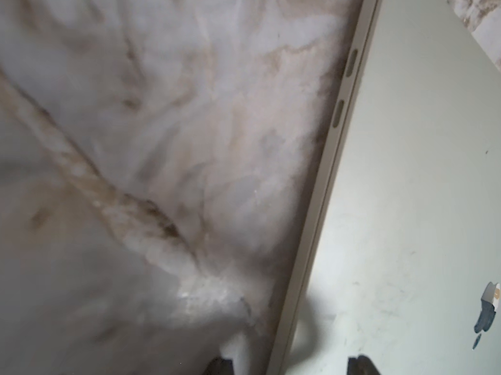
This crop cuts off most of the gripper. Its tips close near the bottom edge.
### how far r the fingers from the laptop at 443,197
Distance is 9.1 cm.

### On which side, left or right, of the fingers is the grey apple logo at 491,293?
I'd say right.

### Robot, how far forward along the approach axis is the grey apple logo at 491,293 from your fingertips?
Approx. 8.4 cm.

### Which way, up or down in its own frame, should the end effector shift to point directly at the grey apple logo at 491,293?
It's down.

